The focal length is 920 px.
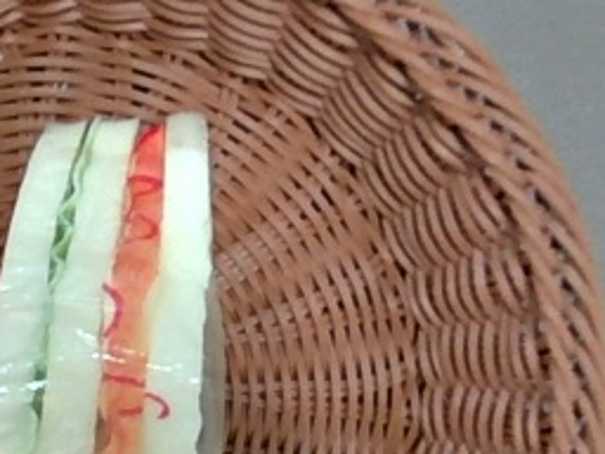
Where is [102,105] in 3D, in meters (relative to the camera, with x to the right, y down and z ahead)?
(-0.058, -0.036, 0.266)

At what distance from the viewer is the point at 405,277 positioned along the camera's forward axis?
283 millimetres

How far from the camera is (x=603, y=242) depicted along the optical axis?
0.994 ft

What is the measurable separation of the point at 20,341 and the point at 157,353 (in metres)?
0.031

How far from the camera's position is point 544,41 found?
0.973ft

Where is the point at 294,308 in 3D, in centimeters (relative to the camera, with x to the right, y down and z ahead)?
(-0.3, 2.4, 27.4)

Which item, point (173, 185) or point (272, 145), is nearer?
point (173, 185)

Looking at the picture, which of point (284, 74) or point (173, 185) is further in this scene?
point (284, 74)

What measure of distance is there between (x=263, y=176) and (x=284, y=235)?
0.73 inches

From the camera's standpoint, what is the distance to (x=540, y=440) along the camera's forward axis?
0.815ft

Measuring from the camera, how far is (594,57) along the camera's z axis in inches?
11.76

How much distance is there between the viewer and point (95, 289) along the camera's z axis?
0.200 metres

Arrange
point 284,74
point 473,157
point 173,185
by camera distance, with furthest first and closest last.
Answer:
point 284,74 → point 473,157 → point 173,185

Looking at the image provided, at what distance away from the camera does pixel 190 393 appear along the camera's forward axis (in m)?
0.193

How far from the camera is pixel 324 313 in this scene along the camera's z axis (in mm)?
278

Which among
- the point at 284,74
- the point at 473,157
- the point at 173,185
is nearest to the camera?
the point at 173,185

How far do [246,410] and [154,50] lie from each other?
0.360 ft

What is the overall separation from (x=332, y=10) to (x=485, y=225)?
6.7cm

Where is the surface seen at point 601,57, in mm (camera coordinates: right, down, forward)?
(87, -50, 299)

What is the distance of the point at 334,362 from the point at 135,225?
0.302 ft

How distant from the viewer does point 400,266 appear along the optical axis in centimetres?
28.1

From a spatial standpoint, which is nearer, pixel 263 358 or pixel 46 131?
pixel 46 131

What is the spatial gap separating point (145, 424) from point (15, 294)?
45 mm
